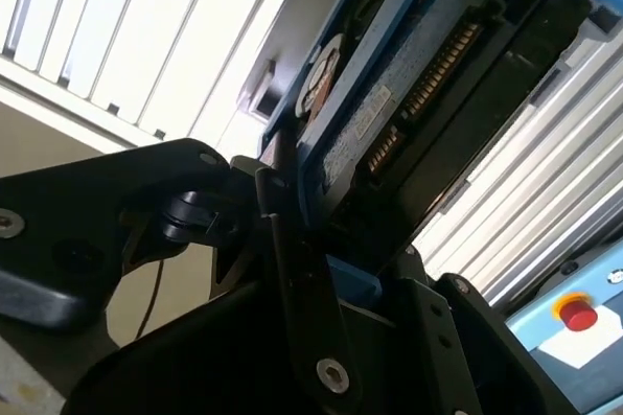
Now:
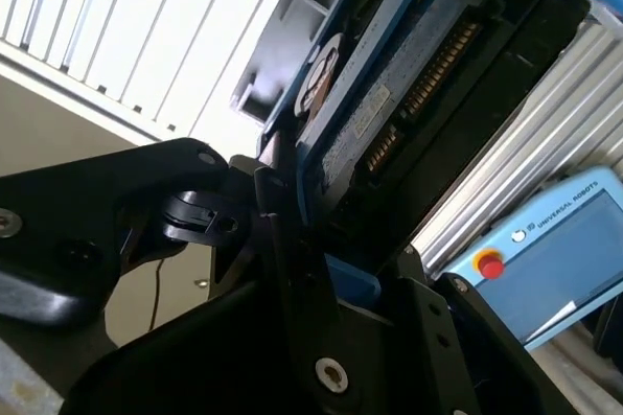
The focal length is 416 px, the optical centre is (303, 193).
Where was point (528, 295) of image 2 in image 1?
[616, 346]
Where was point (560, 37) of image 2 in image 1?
on the gripper
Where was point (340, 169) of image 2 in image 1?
moved
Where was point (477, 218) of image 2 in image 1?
[552, 252]
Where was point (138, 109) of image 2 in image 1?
[114, 110]
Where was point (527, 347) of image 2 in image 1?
[606, 406]
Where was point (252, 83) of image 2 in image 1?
[270, 74]
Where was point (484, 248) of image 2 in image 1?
[569, 291]
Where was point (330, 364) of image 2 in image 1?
on the gripper
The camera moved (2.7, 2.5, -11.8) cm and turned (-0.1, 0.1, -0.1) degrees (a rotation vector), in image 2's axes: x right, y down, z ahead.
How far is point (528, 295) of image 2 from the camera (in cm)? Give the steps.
In image 1: (616, 346)
Lens distortion: small
Without the rotation = (616, 346) rotated by (0.1, -0.1, 0.1) degrees = (614, 346)
Shift in x = 614 - 528 = 86 px
Pixels from centre = 614 - 303 = 311 px
Depth = (focal length * move right - pixels from centre * move ahead) / shift = (416 * 2.7 - 311 * (-11.8)) / 86 = (1123.2 - (-3669.8)) / 86 = 4793 / 86 = 55.7 cm
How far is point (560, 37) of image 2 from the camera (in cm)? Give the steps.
In image 1: it moves with the camera, so can't triangulate
Estimated depth ~ 8.9 cm
